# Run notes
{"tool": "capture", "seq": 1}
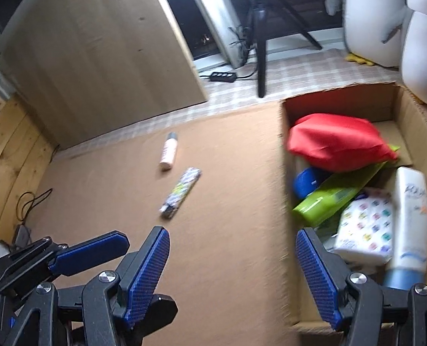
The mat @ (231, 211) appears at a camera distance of 30 cm.
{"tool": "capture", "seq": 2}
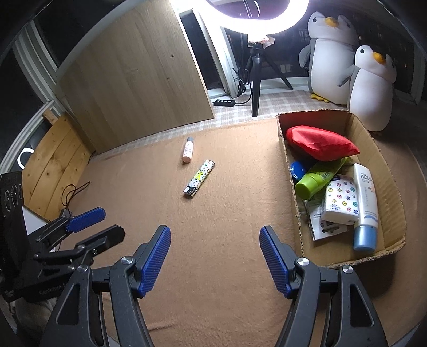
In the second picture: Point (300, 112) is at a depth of 25 cm.
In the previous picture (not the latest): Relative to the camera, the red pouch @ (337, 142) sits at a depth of 19 cm.
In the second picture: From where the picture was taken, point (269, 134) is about 33 cm away.
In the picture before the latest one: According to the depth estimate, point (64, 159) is 64 cm from the camera.
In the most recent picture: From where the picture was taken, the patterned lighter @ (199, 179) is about 31 cm away.
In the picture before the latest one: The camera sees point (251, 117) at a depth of 38 cm.
